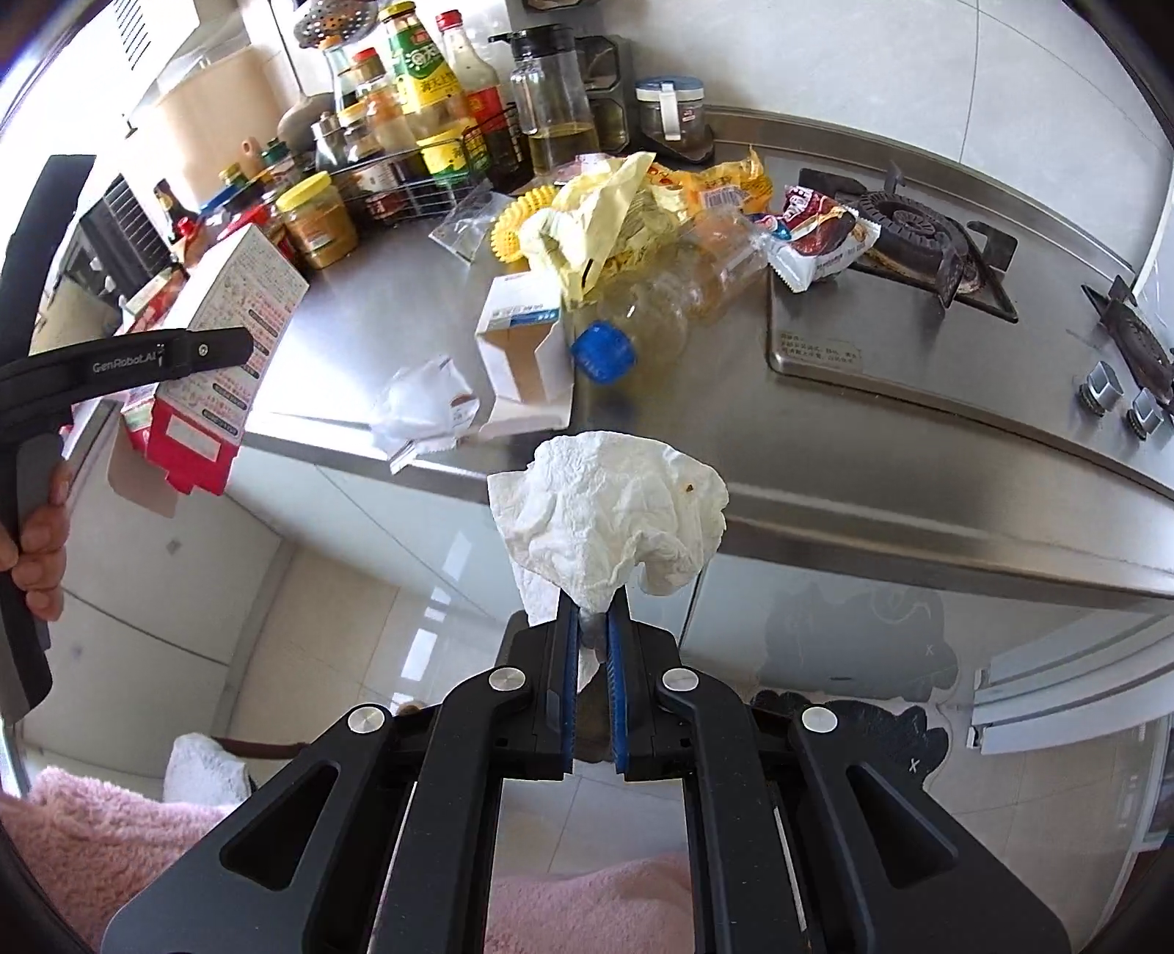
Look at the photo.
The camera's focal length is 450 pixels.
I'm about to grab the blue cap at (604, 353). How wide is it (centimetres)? The true width of the blue cap at (604, 353) is 3.1 centimetres.
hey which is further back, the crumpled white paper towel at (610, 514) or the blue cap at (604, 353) Of the crumpled white paper towel at (610, 514) and the blue cap at (604, 353), the one with the larger depth is the blue cap.
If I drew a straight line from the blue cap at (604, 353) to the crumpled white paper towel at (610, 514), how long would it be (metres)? The blue cap at (604, 353) and the crumpled white paper towel at (610, 514) sit about 0.127 metres from each other.
